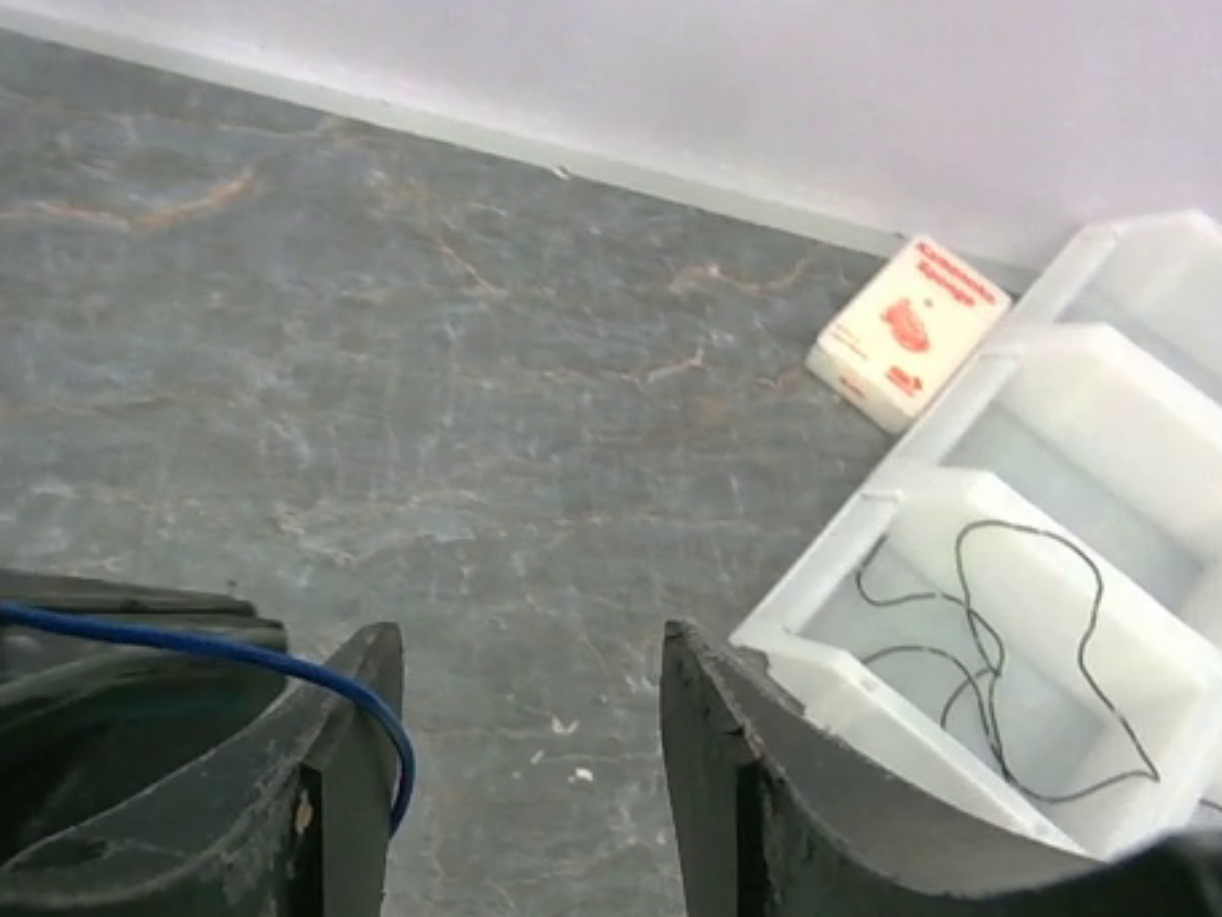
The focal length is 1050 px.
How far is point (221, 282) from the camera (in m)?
0.573
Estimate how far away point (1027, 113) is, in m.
0.570
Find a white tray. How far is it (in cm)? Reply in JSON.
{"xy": [1172, 411], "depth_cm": 52.6}
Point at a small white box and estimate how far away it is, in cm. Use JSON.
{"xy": [928, 309], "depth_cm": 59.0}
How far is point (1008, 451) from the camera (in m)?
0.585
